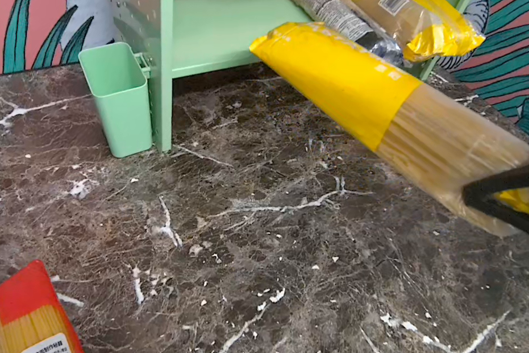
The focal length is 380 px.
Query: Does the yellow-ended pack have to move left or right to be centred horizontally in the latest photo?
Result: Left.
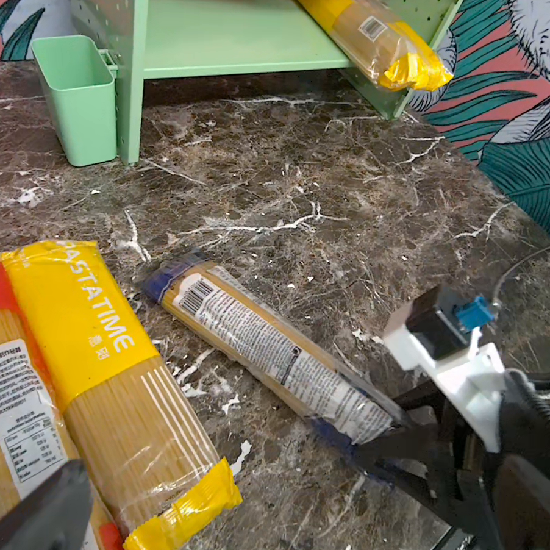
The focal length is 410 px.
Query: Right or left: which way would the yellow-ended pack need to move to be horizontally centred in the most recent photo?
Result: Right.
